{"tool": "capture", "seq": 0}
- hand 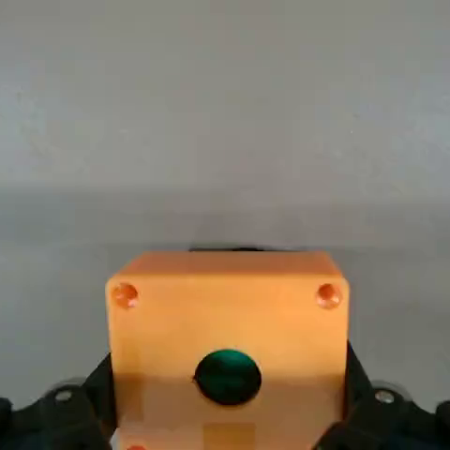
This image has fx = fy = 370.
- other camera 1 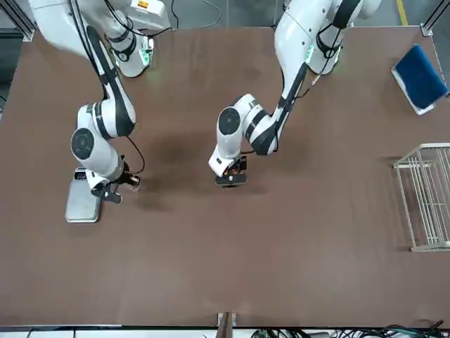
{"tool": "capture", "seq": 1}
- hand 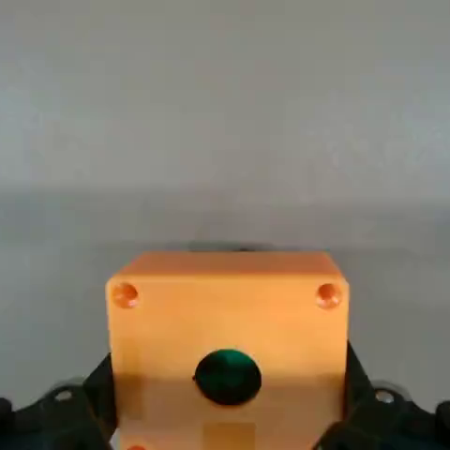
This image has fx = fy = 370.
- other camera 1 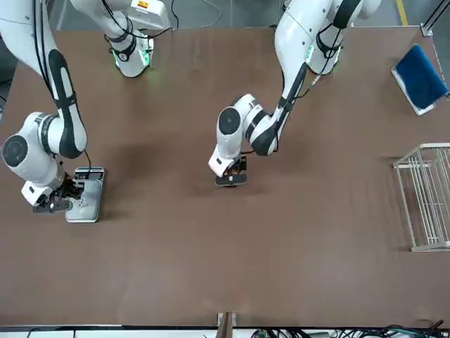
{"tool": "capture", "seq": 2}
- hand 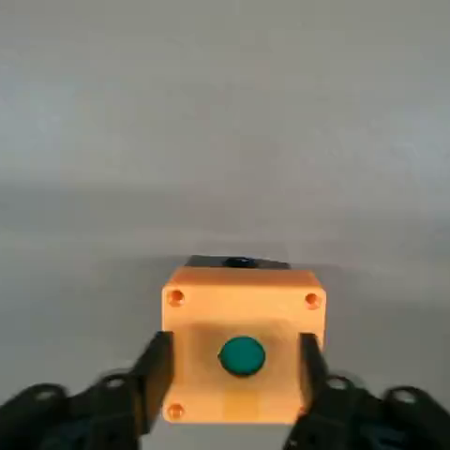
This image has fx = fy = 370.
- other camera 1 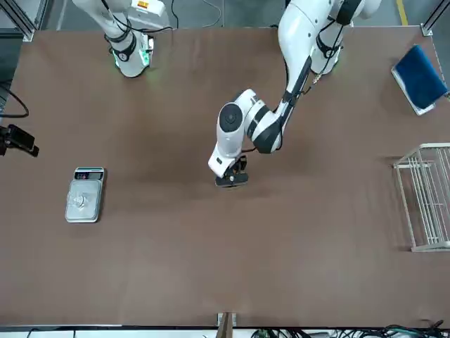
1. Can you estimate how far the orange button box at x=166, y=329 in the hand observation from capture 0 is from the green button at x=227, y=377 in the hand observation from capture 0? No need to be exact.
Approx. 26 mm
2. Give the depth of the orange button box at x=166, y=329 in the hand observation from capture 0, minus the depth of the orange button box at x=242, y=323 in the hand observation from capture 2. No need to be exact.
-52 mm
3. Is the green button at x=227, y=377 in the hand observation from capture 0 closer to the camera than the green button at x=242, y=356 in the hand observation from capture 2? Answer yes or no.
Yes
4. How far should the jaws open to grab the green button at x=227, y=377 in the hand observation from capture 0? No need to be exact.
Approx. 23 mm
